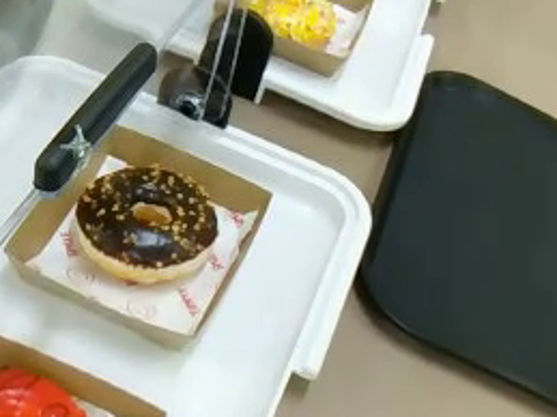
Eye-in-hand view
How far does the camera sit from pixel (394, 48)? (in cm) 77.6
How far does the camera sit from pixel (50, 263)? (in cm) 48.1
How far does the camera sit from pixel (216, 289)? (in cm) 51.0
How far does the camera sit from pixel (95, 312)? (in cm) 47.0
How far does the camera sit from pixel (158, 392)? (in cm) 45.1
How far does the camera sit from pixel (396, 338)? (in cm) 53.6
